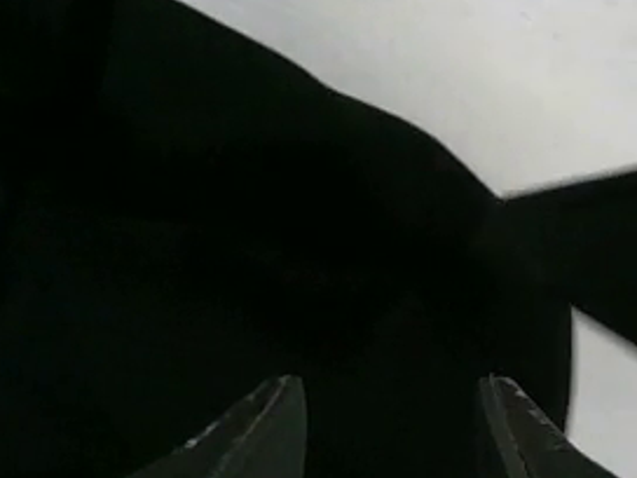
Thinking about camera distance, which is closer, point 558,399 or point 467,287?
point 467,287

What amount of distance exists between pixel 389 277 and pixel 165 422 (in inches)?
2.87

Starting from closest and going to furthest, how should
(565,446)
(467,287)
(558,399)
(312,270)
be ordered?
(565,446) < (312,270) < (467,287) < (558,399)

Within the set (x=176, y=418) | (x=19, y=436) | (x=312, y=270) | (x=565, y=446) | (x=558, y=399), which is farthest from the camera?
(x=558, y=399)

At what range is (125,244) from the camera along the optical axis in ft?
0.682

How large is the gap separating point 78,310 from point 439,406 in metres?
0.107

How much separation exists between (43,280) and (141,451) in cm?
4.3

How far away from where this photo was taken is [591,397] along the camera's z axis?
0.339 m

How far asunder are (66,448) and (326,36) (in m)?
0.148

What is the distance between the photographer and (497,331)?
0.267m

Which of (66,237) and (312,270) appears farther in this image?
(312,270)

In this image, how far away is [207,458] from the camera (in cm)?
10.6

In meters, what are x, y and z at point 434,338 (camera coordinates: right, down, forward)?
(0.033, 0.028, 0.255)

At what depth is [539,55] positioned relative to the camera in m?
0.351

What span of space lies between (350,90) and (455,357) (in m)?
0.089

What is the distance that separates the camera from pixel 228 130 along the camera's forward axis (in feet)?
0.715

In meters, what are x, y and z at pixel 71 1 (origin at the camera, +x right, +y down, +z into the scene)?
(-0.052, -0.050, 0.205)

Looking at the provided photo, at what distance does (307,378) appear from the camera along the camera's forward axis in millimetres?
232

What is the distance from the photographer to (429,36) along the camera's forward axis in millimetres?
312

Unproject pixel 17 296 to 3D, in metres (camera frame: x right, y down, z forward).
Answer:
(-0.061, 0.012, 0.193)

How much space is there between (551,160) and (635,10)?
0.352 feet

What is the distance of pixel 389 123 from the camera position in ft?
0.794

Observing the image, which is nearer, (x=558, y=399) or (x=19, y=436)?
(x=19, y=436)
